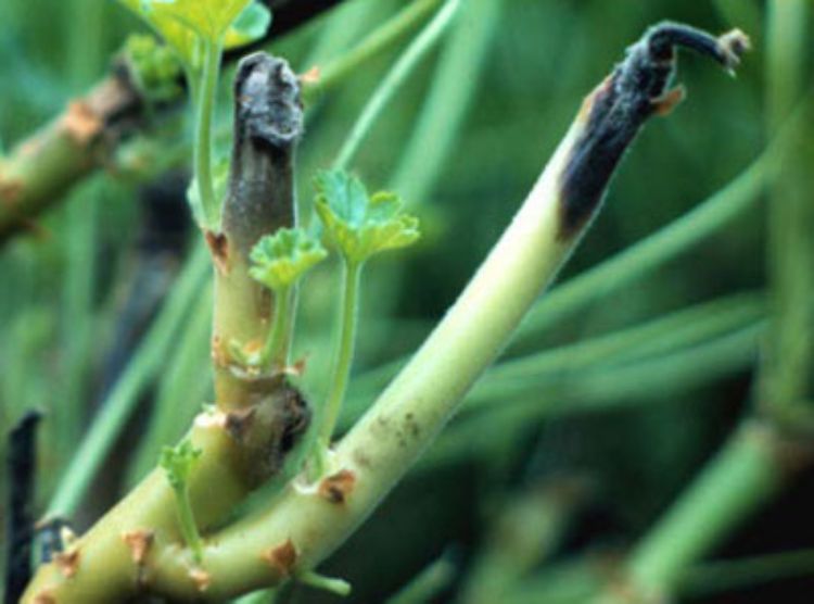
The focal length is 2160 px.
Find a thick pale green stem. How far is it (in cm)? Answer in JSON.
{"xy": [409, 393], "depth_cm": 31.5}
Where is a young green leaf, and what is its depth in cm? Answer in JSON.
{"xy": [180, 487], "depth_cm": 30.5}
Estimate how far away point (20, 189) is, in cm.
46.0
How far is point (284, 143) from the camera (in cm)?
30.4
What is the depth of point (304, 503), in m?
0.315
